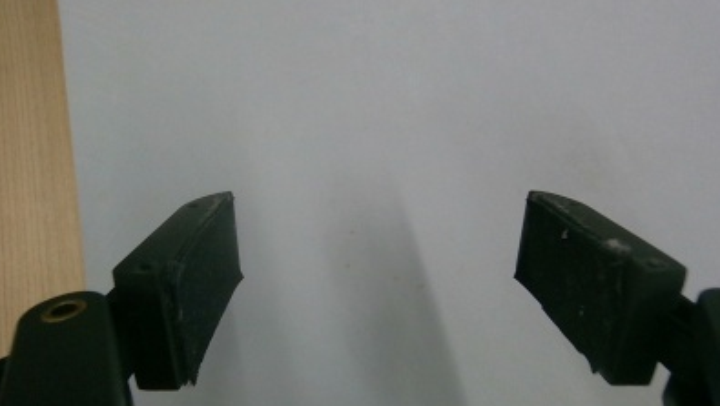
Input: How much distance separates the camera from the point at x=640, y=179?
Output: 6.8 in
Input: Distance between the point at x=584, y=308 and the point at x=411, y=84 please
Output: 5.1 in
Input: Along the viewing direction, how far away is the point at x=39, y=64?
Output: 7.6 in
Input: How far off is the point at x=504, y=386 from whoever took this picture?
Output: 5.6 in
Input: Checking: how far is the point at x=598, y=326 from my camera right now?
Output: 3.0 in
Input: What depth does the camera see the point at x=584, y=308 at?
Output: 3.1 in
